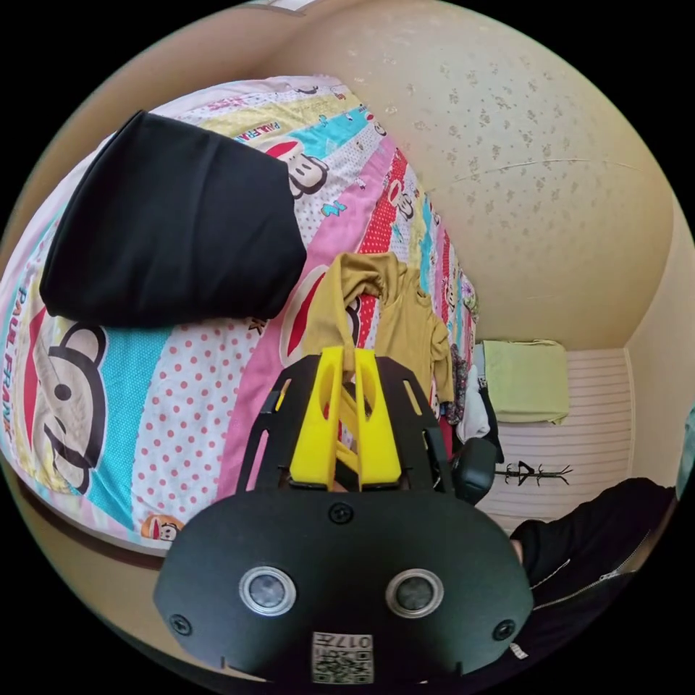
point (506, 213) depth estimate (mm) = 1110
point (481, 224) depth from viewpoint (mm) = 1300
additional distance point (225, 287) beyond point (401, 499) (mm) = 185
